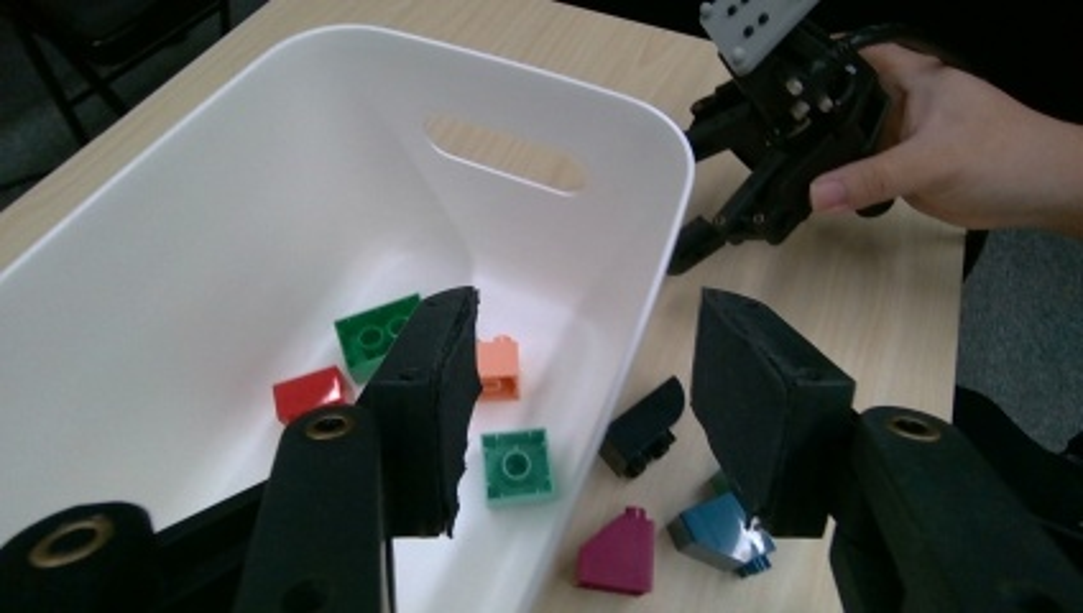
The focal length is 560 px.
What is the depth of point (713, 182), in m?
0.386
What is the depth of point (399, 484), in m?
0.076
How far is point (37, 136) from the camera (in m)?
1.283
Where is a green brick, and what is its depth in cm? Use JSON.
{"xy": [512, 450], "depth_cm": 26.0}
